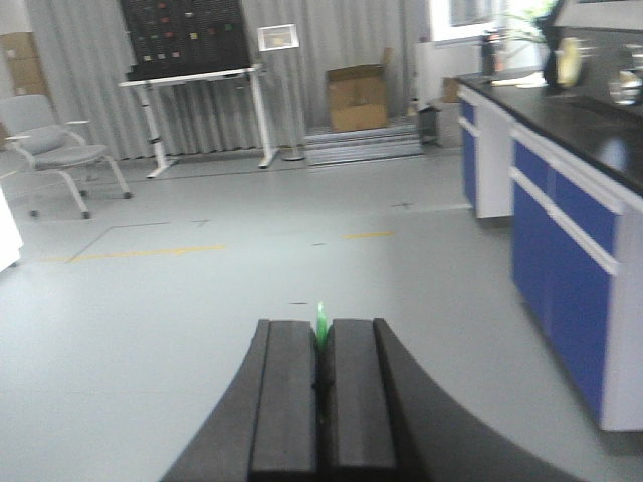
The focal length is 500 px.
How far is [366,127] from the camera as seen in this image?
14.120ft

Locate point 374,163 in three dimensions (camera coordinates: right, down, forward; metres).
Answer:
(0.441, -0.510, 4.039)

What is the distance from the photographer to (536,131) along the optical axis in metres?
1.44

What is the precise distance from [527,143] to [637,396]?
0.79 m

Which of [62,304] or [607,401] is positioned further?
[62,304]

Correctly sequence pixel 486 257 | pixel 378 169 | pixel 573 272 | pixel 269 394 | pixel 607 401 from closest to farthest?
pixel 269 394 → pixel 607 401 → pixel 573 272 → pixel 486 257 → pixel 378 169

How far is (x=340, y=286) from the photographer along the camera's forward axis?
85.98 inches

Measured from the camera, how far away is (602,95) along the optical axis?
1413mm

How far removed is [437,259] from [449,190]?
3.308ft

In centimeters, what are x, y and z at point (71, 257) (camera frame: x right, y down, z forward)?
(-144.5, 18.6, 291.7)

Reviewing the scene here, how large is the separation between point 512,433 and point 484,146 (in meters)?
1.44

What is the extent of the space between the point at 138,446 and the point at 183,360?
1.285ft

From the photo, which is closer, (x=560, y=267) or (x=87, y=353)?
(x=560, y=267)

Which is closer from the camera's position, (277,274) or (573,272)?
(573,272)

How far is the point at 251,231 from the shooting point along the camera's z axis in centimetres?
293.8

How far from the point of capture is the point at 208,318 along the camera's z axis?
2.06 metres

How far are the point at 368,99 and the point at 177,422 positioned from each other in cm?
329.3

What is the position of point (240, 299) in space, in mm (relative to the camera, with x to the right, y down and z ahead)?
(-348, 325, 2177)

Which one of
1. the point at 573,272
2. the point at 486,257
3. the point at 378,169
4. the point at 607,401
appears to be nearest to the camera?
the point at 607,401

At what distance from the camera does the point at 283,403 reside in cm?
8.9

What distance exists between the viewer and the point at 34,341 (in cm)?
207.0

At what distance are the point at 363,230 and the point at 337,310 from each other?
0.83 m

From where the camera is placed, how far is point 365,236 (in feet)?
8.75
